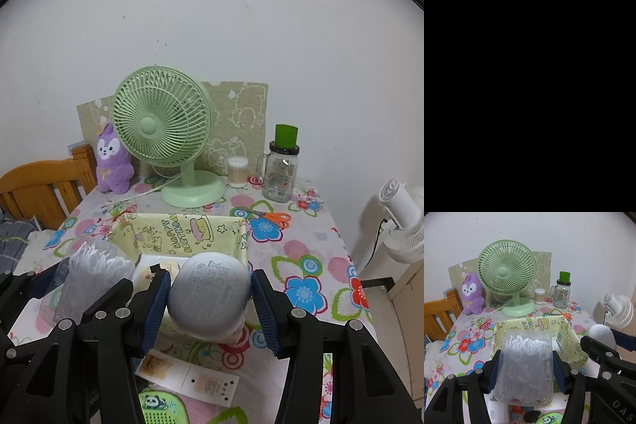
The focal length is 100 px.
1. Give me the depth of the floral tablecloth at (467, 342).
roughly 32.3 centimetres
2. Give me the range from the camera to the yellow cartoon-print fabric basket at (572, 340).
roughly 22.7 centimetres
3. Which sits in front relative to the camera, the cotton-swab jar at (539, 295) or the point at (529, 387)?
the point at (529, 387)
